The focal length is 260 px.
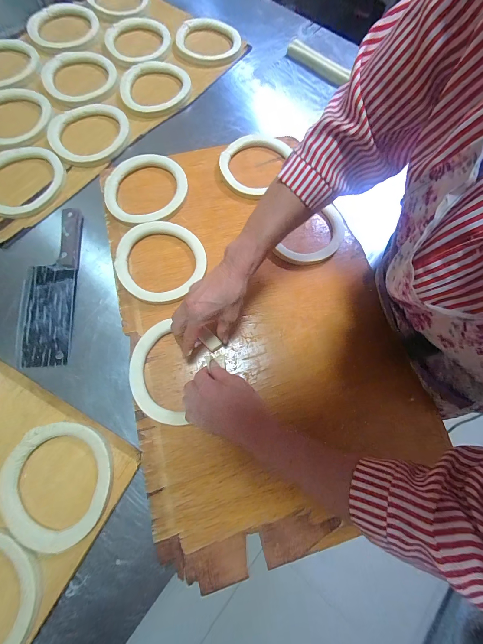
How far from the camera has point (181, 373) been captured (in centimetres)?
41.0

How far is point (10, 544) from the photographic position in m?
0.34

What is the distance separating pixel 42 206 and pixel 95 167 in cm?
12.8

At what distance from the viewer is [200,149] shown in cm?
55.1

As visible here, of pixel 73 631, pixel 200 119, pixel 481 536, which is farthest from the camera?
pixel 200 119

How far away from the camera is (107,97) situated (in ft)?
1.88

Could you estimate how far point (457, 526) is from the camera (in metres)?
0.20

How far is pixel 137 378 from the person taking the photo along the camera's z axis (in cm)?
39.1

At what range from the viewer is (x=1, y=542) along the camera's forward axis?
34.2cm

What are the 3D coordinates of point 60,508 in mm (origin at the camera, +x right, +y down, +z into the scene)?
(-243, 251, 349)

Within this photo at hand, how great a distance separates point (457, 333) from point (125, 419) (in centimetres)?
41.8

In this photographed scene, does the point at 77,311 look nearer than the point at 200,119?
Yes

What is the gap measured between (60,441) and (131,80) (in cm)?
75.6

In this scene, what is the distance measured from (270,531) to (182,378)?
0.24 meters

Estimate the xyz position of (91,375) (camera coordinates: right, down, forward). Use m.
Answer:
(-0.240, 0.085, 0.415)

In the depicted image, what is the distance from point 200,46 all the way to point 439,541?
1.03 metres

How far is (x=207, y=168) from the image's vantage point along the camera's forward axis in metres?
0.54

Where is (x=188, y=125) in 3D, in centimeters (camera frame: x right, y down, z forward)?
(-11.4, -42.5, 56.1)

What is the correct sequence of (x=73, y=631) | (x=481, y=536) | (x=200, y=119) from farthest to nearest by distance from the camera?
1. (x=200, y=119)
2. (x=73, y=631)
3. (x=481, y=536)

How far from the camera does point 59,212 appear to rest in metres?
0.49

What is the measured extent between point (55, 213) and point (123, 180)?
0.467ft

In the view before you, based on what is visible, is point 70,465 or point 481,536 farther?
point 70,465

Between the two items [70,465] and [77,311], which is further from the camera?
[77,311]
